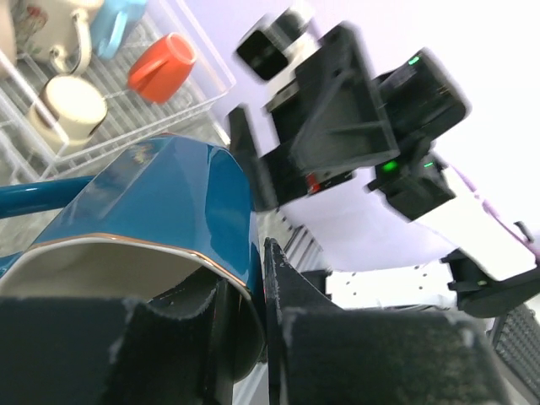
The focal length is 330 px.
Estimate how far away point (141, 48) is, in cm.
69.8
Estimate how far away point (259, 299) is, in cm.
10.1
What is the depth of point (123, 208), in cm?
9.4
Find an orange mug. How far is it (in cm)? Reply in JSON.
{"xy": [162, 69], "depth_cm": 54.5}
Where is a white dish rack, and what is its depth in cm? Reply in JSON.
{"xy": [133, 120], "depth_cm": 60.4}
